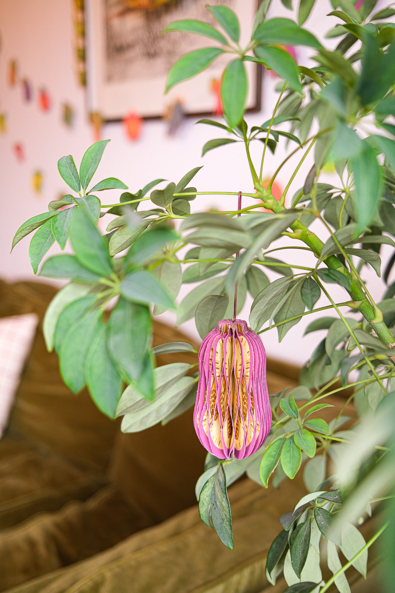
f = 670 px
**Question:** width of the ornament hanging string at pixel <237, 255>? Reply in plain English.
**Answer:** Best guess: 0.1 cm.

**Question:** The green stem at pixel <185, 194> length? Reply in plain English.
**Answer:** 11.4 cm end to end.

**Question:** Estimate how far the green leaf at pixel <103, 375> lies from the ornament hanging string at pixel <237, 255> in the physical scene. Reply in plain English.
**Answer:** 14.7 cm

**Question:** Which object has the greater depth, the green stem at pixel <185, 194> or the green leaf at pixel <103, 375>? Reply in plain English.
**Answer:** The green stem sits farther back.

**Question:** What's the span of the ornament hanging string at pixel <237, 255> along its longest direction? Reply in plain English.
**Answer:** My estimate is 9.5 cm.

